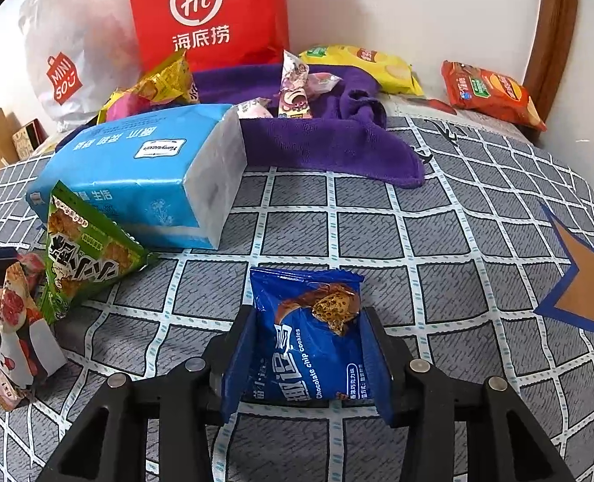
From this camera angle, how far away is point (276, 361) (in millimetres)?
100

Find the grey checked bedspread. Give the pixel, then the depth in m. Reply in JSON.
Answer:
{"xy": [391, 218], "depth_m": 0.162}

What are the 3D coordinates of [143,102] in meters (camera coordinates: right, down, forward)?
(-0.155, -0.139, 0.217)

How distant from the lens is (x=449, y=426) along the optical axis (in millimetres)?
46

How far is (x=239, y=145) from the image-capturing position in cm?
17.8

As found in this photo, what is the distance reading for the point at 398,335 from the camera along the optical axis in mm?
115

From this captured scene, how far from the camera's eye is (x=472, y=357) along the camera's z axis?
3.95 inches

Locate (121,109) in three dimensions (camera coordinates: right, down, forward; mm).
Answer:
(-168, -126, 198)

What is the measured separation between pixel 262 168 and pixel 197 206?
8.8 cm

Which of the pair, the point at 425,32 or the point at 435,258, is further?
the point at 425,32

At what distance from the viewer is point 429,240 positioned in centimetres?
14.8

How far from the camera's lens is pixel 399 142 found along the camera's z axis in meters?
0.177

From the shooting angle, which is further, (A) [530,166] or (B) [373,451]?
(A) [530,166]

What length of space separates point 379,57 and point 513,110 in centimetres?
23.6

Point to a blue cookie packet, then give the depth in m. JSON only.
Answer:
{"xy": [311, 333], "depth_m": 0.103}

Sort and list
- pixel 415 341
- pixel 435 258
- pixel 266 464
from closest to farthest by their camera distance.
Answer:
pixel 266 464
pixel 415 341
pixel 435 258

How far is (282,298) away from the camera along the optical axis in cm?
11.5

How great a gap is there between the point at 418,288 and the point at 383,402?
3.04 inches

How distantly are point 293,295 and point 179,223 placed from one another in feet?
0.224
